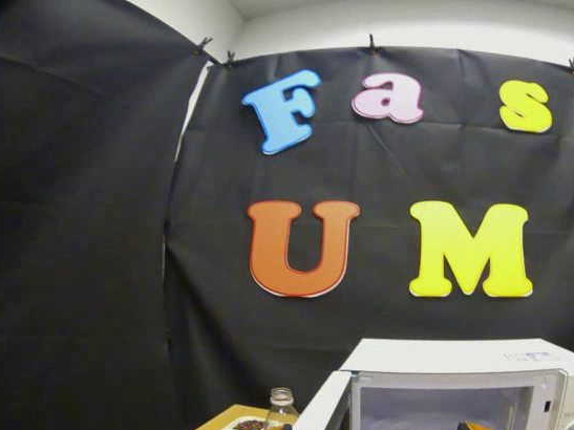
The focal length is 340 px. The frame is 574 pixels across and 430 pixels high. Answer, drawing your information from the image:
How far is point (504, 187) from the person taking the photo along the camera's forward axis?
799 millimetres

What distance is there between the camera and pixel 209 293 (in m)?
0.877

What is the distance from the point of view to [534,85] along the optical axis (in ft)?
2.802

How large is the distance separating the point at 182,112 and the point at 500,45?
117.9 centimetres

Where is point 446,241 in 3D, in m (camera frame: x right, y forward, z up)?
(0.410, 0.796, -0.070)

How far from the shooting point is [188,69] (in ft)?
3.397

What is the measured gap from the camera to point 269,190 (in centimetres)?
96.5

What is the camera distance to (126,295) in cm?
77.9

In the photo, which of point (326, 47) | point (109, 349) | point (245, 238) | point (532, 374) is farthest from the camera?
point (326, 47)

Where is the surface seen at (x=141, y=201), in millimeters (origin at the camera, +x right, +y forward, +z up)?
(-406, 869, 59)

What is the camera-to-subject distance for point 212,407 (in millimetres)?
804

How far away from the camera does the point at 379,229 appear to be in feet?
2.812

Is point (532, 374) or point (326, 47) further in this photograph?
point (326, 47)

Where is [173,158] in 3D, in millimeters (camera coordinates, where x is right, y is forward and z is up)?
(-350, 973, 202)

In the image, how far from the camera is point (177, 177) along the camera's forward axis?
39.55 inches

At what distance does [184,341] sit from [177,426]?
0.940 ft

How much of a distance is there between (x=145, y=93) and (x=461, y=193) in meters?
0.984

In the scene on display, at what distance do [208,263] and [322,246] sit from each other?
31.9 cm

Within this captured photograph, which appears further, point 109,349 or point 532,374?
point 109,349

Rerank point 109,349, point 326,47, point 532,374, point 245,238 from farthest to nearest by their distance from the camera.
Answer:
1. point 326,47
2. point 245,238
3. point 109,349
4. point 532,374

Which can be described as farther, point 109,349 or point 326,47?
point 326,47

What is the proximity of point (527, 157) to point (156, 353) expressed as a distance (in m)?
1.226

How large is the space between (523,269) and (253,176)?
2.662ft
